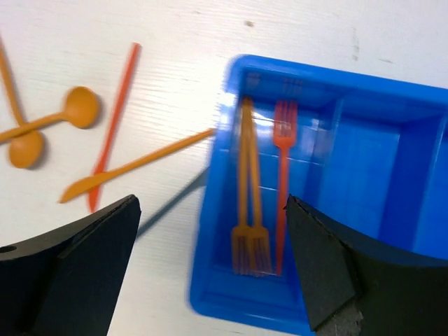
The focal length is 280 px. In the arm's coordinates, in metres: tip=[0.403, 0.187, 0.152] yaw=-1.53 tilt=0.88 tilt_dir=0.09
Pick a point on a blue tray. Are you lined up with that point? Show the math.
Blue tray: at (369, 153)
Going straight down, the gripper lands at: (220, 193)
Error right in the picture ~ 0.145 m
Error up in the picture ~ 0.035 m
Picture right, in the arm's axes = (cos(yaw), sin(yaw)) = (cos(-1.53), sin(-1.53)) = (0.041, -0.999)
Picture up, in the arm's axes = (-sin(yaw), cos(yaw)) = (0.999, 0.041)
Move = error right * picture right + error up * picture up = 0.145 * (0.041, -0.999) + 0.035 * (0.999, 0.041) = (0.041, -0.143) m
Target = tip + move = (0.403, 0.187) + (0.041, -0.143) = (0.444, 0.044) m
Distance to move = sqrt(0.041**2 + (-0.143)**2) = 0.149 m
Lined up (within 0.02 m)? 0.149 >= 0.02, so no
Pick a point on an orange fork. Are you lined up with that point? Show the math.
Orange fork: at (285, 118)
Going straight down, the gripper lands at: (220, 193)
Error right in the picture ~ 0.059 m
Error up in the picture ~ 0.070 m
Picture right, in the arm's axes = (cos(yaw), sin(yaw)) = (cos(-1.53), sin(-1.53)) = (0.041, -0.999)
Picture up, in the arm's axes = (-sin(yaw), cos(yaw)) = (0.999, 0.041)
Move = error right * picture right + error up * picture up = 0.059 * (0.041, -0.999) + 0.070 * (0.999, 0.041) = (0.072, -0.056) m
Target = tip + move = (0.403, 0.187) + (0.072, -0.056) = (0.475, 0.131) m
Distance to move = sqrt(0.072**2 + (-0.056)**2) = 0.091 m
Lined up (within 0.02 m)? 0.091 >= 0.02, so no
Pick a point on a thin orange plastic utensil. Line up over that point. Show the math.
Thin orange plastic utensil: at (94, 195)
Going straight down, the gripper lands at: (220, 193)
Error right in the picture ~ -0.144 m
Error up in the picture ~ -0.010 m
Picture right, in the arm's axes = (cos(yaw), sin(yaw)) = (cos(-1.53), sin(-1.53)) = (0.041, -0.999)
Picture up, in the arm's axes = (-sin(yaw), cos(yaw)) = (0.999, 0.041)
Move = error right * picture right + error up * picture up = -0.144 * (0.041, -0.999) + (-0.010) * (0.999, 0.041) = (-0.016, 0.143) m
Target = tip + move = (0.403, 0.187) + (-0.016, 0.143) = (0.387, 0.330) m
Distance to move = sqrt((-0.016)**2 + 0.143**2) = 0.144 m
Lined up to begin with (within 0.02 m)? 0.144 >= 0.02, so no
